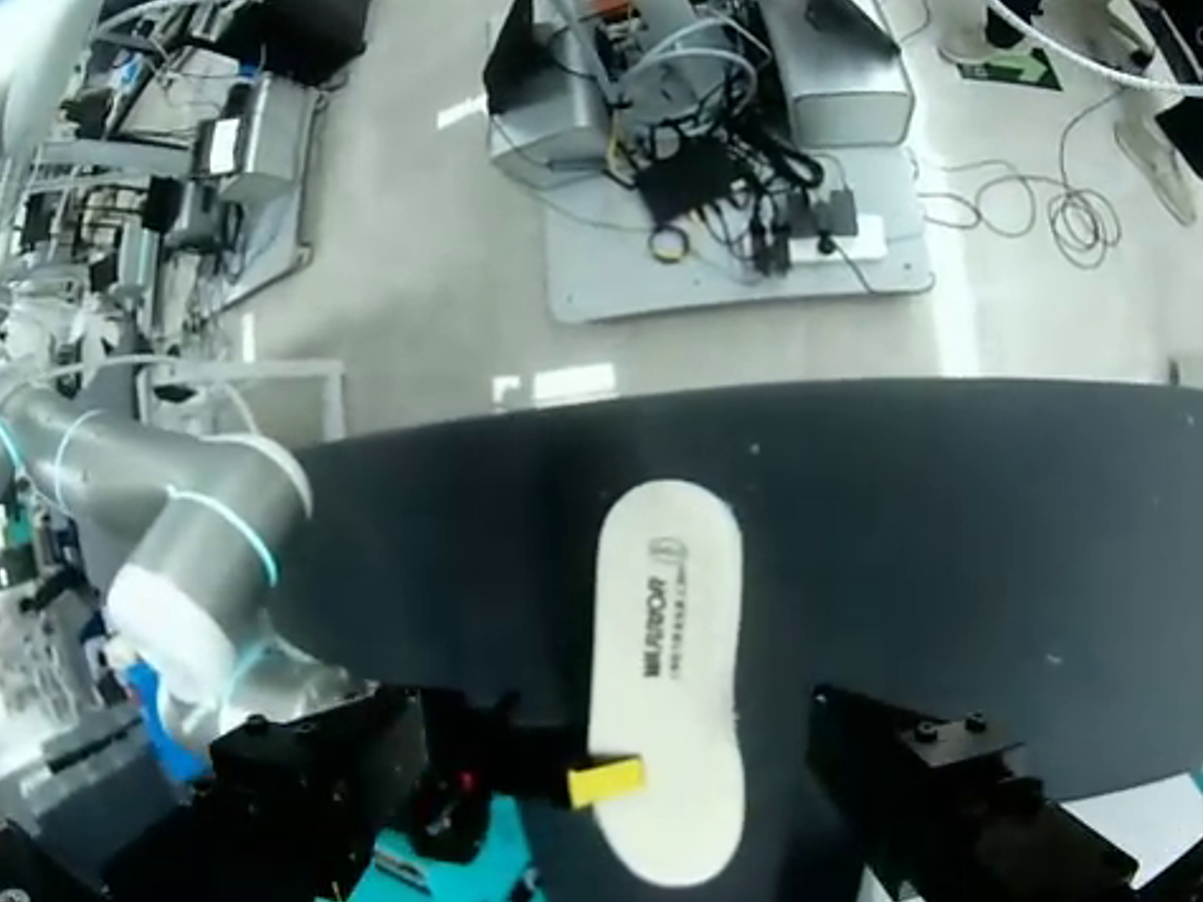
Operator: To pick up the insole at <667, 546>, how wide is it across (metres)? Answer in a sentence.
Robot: Measured across, the insole at <667, 546> comes to 0.068 m.
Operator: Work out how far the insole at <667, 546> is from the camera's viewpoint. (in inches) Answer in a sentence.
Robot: From the viewpoint of this photo, the insole at <667, 546> is 9.3 in away.
